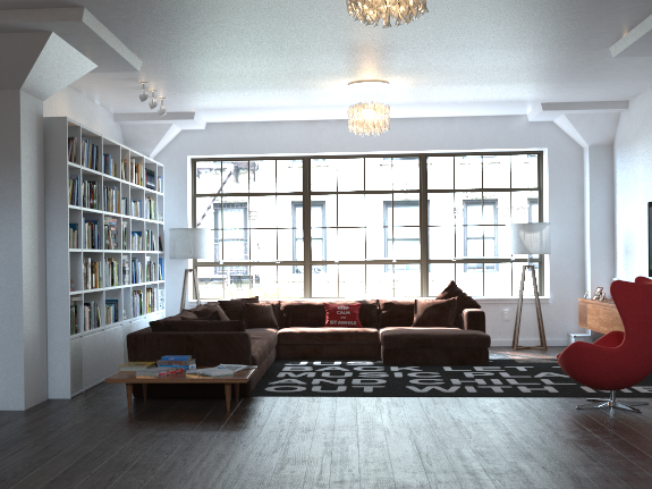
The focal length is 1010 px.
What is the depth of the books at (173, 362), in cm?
841.2
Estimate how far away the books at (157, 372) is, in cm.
801.3
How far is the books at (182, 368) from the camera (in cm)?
840.8
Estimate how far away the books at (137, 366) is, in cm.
837.6
